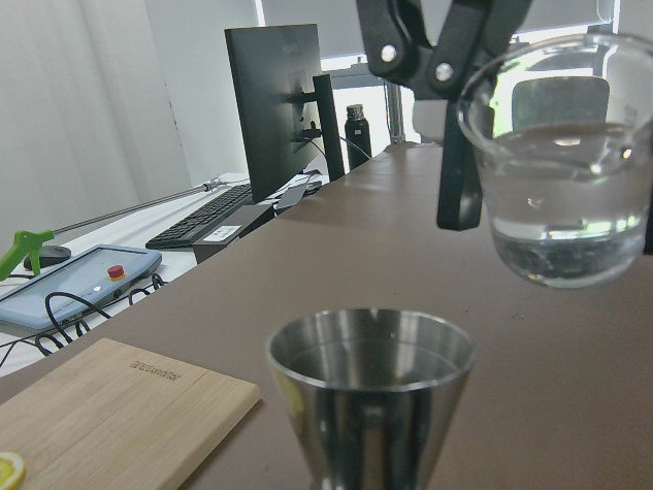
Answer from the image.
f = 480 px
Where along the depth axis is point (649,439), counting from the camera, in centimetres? Estimated at 36.1 centimetres.
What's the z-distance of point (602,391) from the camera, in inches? 16.2 inches, roughly.
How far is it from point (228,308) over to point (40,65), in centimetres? Around 239.0 centimetres.
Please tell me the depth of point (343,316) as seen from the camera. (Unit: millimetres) Approximately 323 millimetres.
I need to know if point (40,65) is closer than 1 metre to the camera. No
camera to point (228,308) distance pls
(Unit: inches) Depth: 25.0 inches.
